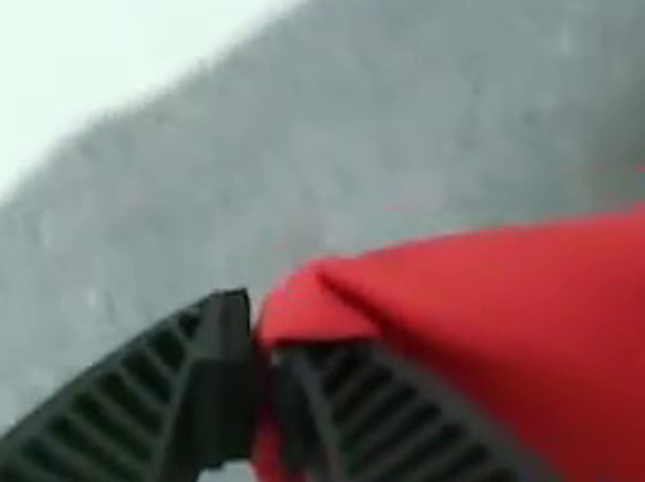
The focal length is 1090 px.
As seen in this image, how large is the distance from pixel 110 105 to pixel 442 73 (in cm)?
12.4

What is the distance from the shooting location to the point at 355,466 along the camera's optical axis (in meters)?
0.104

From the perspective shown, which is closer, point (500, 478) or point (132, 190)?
point (500, 478)

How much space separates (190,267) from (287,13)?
9.3 centimetres

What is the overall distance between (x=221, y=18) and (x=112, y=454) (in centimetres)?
28.2

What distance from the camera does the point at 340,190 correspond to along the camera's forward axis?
13.16 inches

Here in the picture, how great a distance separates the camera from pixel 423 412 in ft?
0.358

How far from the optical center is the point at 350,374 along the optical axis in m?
0.120

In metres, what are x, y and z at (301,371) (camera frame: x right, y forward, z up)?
(-0.002, 0.120, -0.014)

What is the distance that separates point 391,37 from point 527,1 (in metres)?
0.045

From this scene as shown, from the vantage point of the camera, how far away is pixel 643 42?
0.997ft

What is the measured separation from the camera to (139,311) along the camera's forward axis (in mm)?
353

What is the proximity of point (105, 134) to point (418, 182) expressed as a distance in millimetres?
125

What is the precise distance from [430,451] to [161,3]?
0.930 feet

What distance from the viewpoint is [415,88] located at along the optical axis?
334 millimetres

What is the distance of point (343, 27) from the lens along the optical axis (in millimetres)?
355

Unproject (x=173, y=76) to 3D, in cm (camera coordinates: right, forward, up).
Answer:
(-5.2, 37.7, 5.7)

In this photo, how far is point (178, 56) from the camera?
38.0cm

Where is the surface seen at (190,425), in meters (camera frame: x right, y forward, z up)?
(-0.014, 0.117, -0.019)
